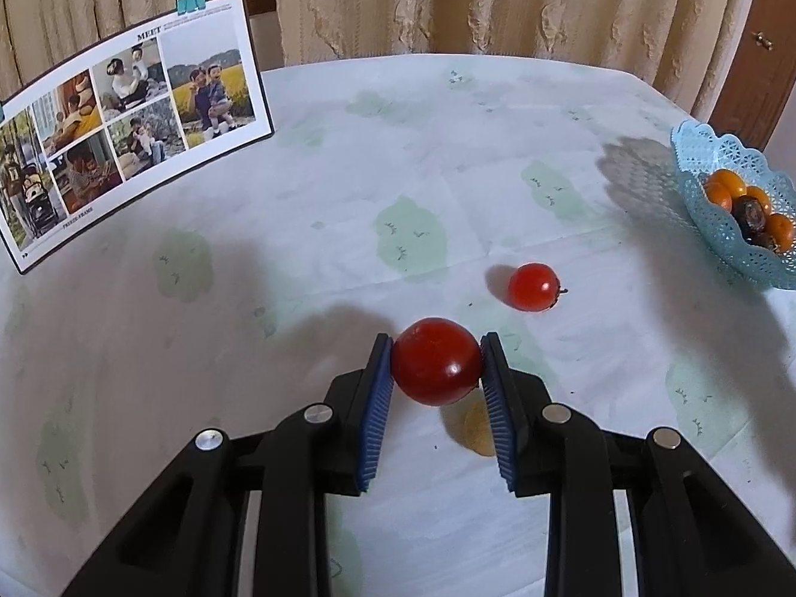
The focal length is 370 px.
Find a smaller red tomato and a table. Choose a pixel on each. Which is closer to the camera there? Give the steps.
Smaller red tomato: at (532, 286), depth ≈ 19.1 cm
Table: at (333, 190), depth ≈ 25.9 cm
Depths: 19.1 < 25.9
Closer to the camera: smaller red tomato
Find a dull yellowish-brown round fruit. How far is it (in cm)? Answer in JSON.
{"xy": [475, 431], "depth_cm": 13.9}
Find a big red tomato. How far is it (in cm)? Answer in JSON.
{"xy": [436, 361], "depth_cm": 10.9}
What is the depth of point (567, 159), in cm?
31.5
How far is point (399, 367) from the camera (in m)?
0.113
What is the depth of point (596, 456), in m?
0.063
